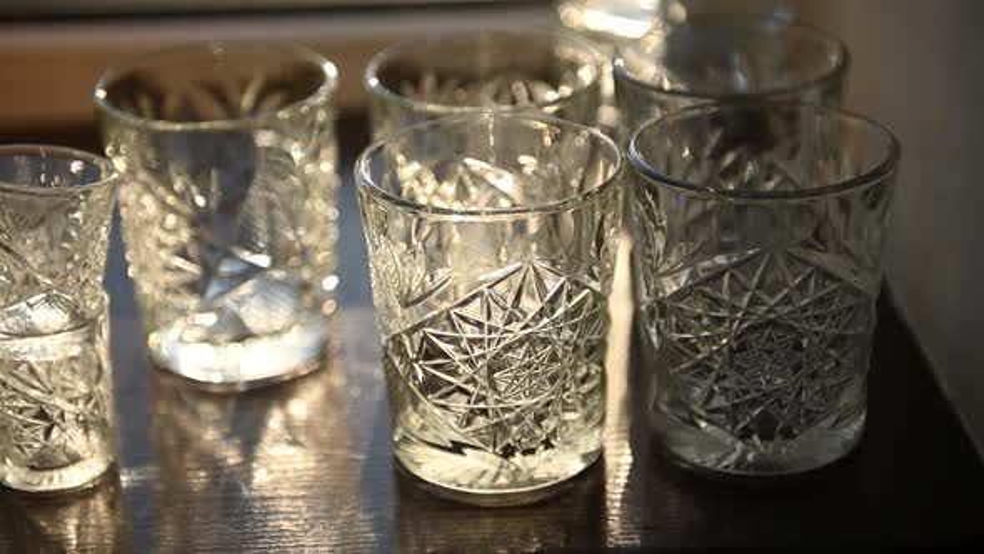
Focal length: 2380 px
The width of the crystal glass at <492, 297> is 74 millimetres.
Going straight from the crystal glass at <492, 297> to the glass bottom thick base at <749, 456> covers 101 millimetres.
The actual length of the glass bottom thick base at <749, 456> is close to 63 millimetres.
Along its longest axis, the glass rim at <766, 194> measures 86 millimetres.
